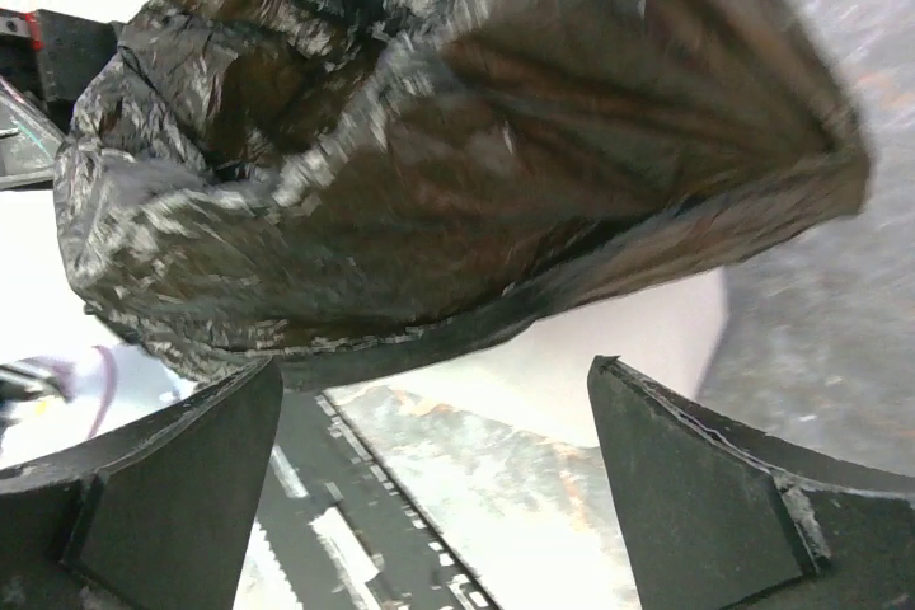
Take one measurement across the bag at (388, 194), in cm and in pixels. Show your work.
True size ≈ 25.4 cm
Opposite edges: (54, 194), (866, 194)
Apparent size = 866 − 54 = 812 px
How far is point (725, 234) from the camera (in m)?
0.159
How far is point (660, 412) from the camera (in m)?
0.103
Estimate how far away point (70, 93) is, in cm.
32.0
